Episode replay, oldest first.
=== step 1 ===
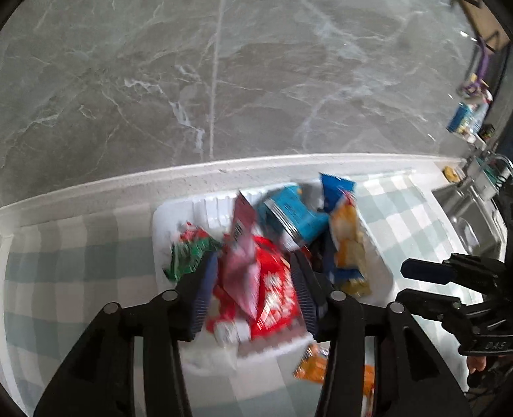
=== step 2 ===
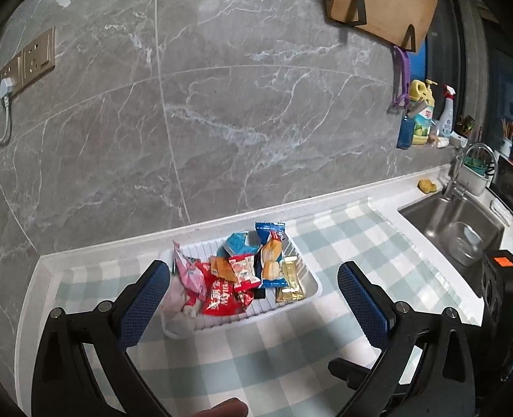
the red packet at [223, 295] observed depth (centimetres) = 33.4
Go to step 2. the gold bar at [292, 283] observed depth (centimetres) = 39.2
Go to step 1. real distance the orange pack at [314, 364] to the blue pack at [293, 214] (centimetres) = 19.9
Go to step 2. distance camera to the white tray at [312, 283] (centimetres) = 38.4
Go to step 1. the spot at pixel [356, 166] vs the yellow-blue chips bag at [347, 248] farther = spot at pixel [356, 166]
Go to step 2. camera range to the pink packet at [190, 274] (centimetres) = 35.3
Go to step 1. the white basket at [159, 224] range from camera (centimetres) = 24.9
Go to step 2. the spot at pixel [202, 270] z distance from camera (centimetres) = 37.9
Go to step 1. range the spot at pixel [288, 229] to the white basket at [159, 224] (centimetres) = 16.8
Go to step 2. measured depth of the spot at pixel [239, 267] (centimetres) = 38.4
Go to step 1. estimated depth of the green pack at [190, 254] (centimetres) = 21.4
